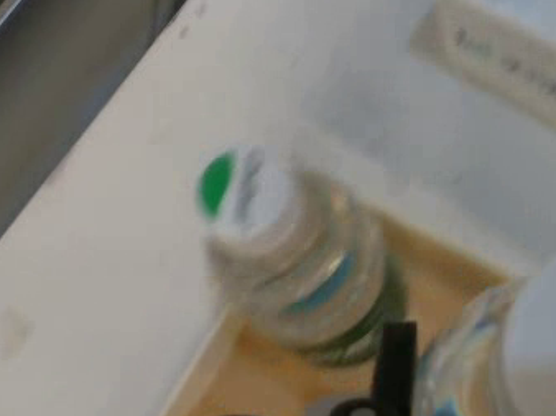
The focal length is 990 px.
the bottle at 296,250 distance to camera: 12.0 inches
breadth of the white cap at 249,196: 1.1 inches
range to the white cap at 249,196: 11.2 inches
